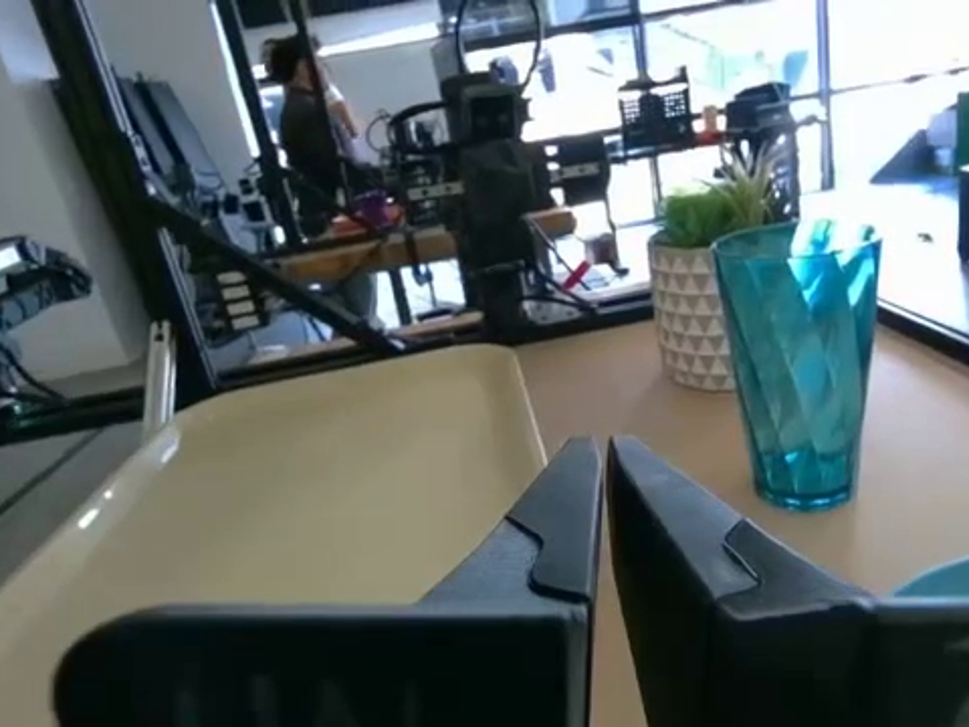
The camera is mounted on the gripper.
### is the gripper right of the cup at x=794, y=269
nope

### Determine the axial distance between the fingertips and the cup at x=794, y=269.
Close to 21.9 centimetres.

